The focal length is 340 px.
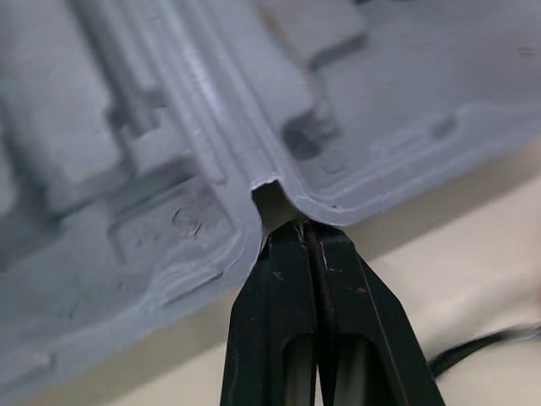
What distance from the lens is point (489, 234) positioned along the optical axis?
4.09 inches

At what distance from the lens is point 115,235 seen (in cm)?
10.0

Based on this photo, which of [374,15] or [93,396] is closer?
[93,396]

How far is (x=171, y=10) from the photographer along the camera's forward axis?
92 mm

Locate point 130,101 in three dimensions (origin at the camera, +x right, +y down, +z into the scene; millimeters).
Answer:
(-40, -29, 95)

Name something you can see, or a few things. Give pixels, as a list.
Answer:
- black cable (478,347)

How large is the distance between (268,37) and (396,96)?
0.043m

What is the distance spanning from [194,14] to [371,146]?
0.203 feet

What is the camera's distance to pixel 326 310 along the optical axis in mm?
61

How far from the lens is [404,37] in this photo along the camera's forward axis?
0.109 m

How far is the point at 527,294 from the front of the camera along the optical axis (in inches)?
4.01

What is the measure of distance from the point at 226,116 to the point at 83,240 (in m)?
0.057

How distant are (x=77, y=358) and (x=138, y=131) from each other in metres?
0.062

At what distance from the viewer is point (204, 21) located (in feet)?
0.302

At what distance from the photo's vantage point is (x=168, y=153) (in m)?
0.094

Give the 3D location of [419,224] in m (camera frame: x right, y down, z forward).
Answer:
(0.045, 0.007, 0.101)

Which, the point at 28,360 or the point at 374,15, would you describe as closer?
the point at 28,360
